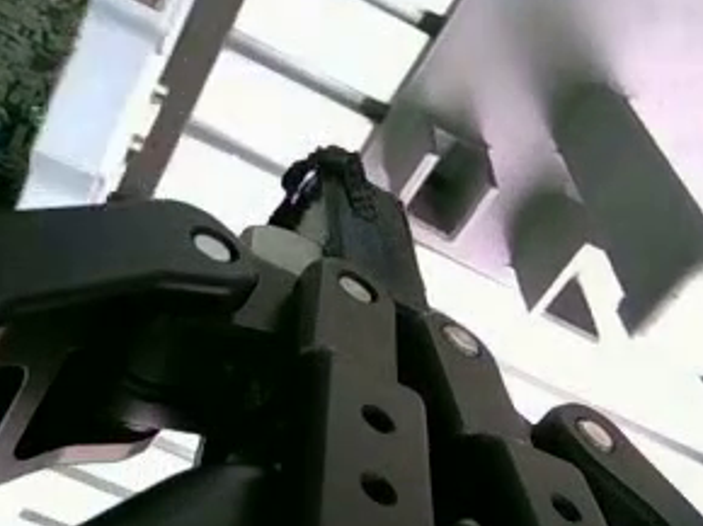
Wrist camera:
Which is farther out, the spot at pixel (275,277) or the spot at pixel (500,263)?
My answer is the spot at pixel (500,263).
Which sits closer to the camera, the spot at pixel (500,318) or the spot at pixel (202,403), in this frame?
The spot at pixel (202,403), it seems.
I'd like to know the distance between the spot at pixel (696,103) and the spot at pixel (500,318). No need to be exact.
About 12 cm, straight-line.
what is distance of the spot at pixel (696,103) to the camera
No need to be exact.
38 cm from the camera.
Give me the depth of the spot at pixel (260,173). No need to be exact.
It's 40 cm away.
How far from the spot at pixel (338,469) is the spot at pixel (260,173)? No need to be exact.
The distance is about 32 cm.
Tell me the distance between the camera and the spot at pixel (338,469). No need to be exact.
The spot at pixel (338,469) sits about 9 cm away.
